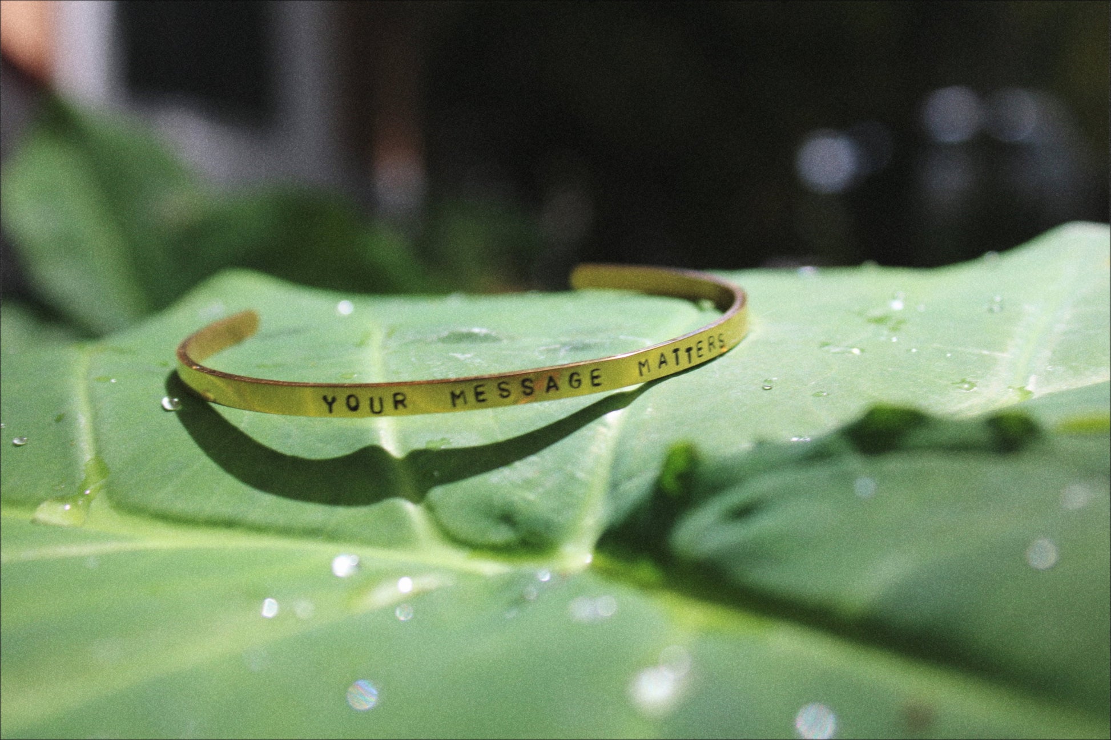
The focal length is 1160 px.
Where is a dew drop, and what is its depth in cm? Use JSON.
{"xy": [469, 337], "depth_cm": 14.3}
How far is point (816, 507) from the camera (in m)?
0.094
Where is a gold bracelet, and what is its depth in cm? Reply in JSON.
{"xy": [475, 384], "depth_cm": 11.9}
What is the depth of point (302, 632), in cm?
9.7
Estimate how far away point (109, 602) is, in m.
0.100
